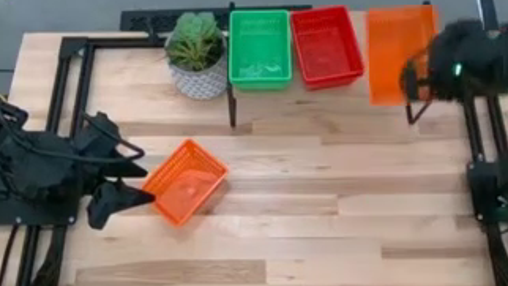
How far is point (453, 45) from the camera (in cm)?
61.2
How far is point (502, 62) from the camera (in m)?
0.599
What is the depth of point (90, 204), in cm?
65.0
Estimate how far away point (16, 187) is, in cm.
87.0
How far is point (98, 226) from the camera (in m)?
0.648
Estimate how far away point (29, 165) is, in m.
0.571
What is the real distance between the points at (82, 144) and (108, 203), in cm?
9.3
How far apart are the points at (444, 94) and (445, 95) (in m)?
0.003
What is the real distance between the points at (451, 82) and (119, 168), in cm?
50.9
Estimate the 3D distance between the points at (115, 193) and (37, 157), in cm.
11.1
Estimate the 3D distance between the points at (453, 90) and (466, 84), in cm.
3.7
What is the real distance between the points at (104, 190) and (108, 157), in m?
0.116
